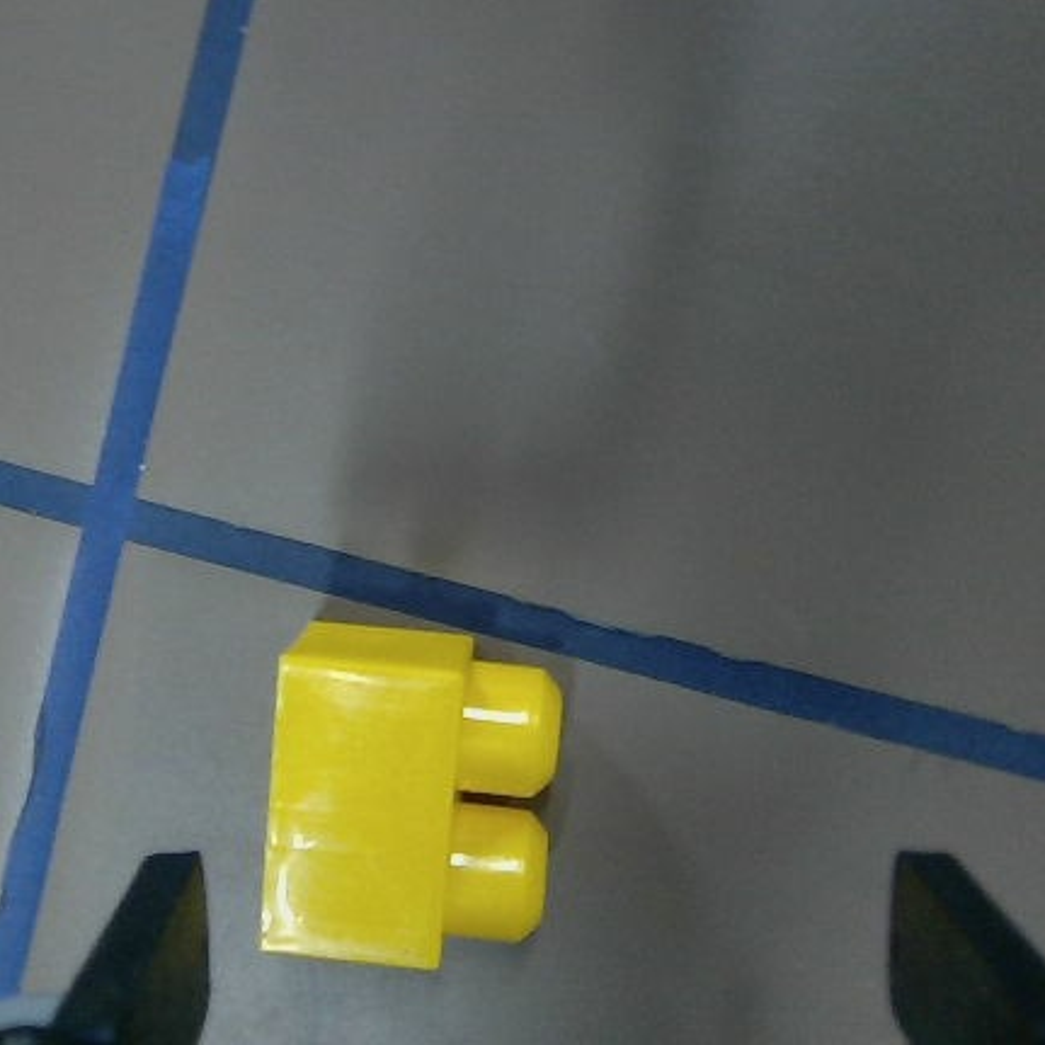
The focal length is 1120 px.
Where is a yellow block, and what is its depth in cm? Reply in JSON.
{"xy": [396, 723], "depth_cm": 22.4}
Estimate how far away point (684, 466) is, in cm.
24.4
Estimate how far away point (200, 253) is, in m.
0.249
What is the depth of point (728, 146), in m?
0.237
